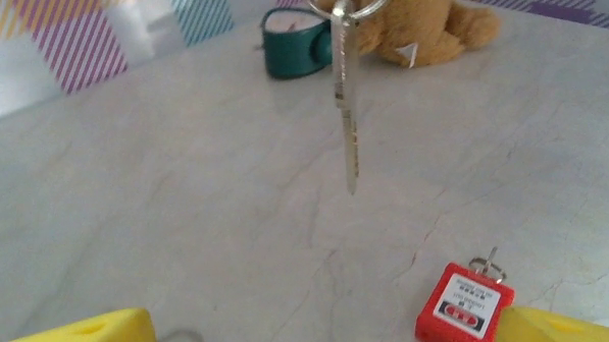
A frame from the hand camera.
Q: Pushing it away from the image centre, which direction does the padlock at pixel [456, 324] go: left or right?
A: right
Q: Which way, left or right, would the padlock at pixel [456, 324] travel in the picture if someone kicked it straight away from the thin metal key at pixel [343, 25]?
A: right
